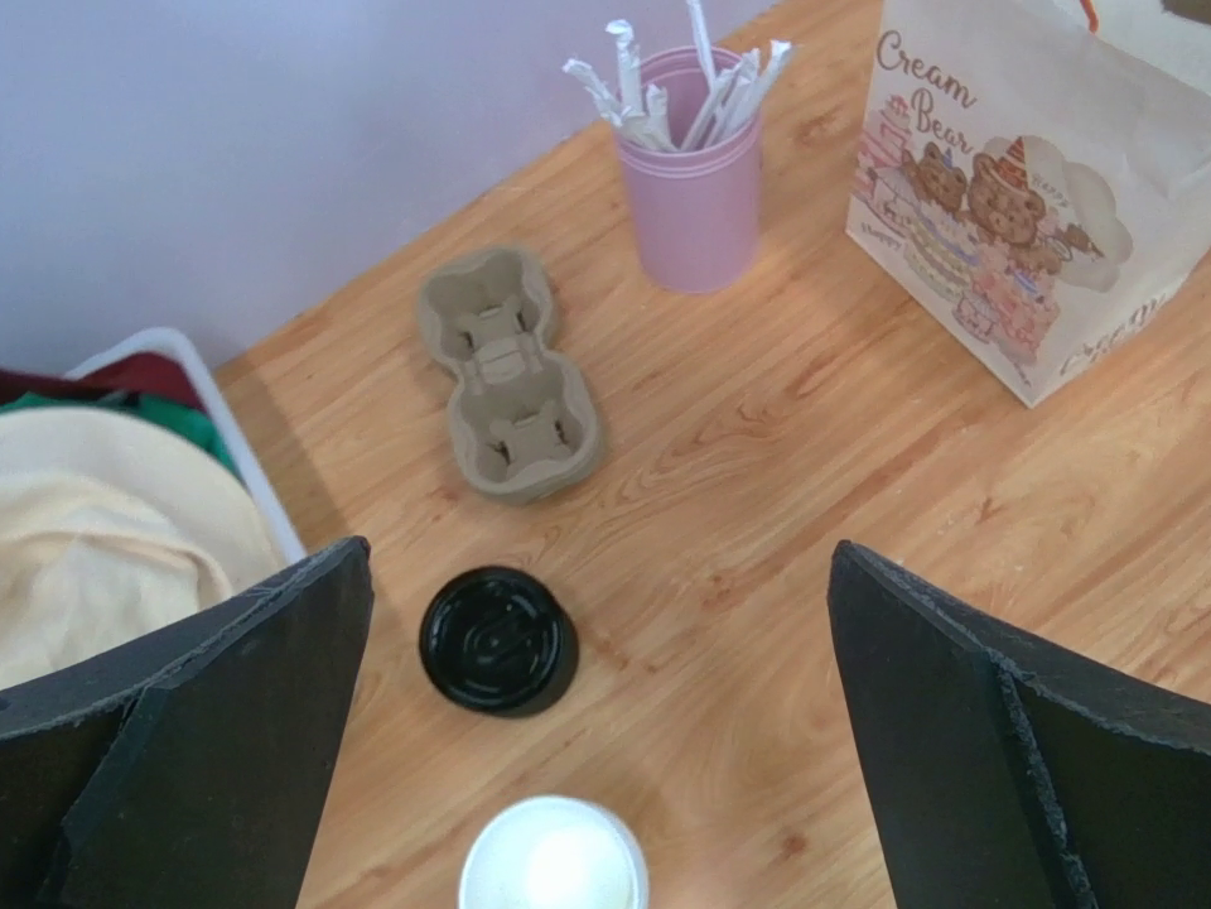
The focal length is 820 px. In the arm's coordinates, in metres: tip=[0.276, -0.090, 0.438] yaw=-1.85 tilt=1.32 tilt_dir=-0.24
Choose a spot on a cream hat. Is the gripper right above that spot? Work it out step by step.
Cream hat: pixel (54, 532)
Spot straight below the gripper: (714, 768)
Offset right in the image ~ -0.360 m
Offset up in the image ~ 0.112 m
Image right, in the arm's axes = (cos(yaw), sin(yaw)) = (cos(-1.85), sin(-1.85)) = (-0.276, -0.961)
Image up, in the arm's axes = (-sin(yaw), cos(yaw)) = (0.961, -0.276)
Move = offset right * image right + offset up * image up = -0.360 * (-0.276, -0.961) + 0.112 * (0.961, -0.276) = (0.207, 0.315) m
Target = tip + move = (0.276, -0.090) + (0.207, 0.315) = (0.483, 0.225) m
Length of the move = sqrt(0.207**2 + 0.315**2) = 0.377 m
Lined up (within 0.02 m)? 0.377 >= 0.02, so no
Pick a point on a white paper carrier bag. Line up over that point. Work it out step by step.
White paper carrier bag: pixel (1070, 149)
Spot straight below the gripper: (714, 768)
Offset right in the image ~ 0.213 m
Offset up in the image ~ 0.288 m
Image right, in the arm's axes = (cos(yaw), sin(yaw)) = (cos(-1.85), sin(-1.85)) = (-0.276, -0.961)
Image up, in the arm's axes = (-sin(yaw), cos(yaw)) = (0.961, -0.276)
Move = offset right * image right + offset up * image up = 0.213 * (-0.276, -0.961) + 0.288 * (0.961, -0.276) = (0.218, -0.284) m
Target = tip + move = (0.276, -0.090) + (0.218, -0.284) = (0.494, -0.374) m
Length of the move = sqrt(0.218**2 + (-0.284)**2) = 0.358 m
Lined up before moving (within 0.02 m)? 0.358 >= 0.02, so no
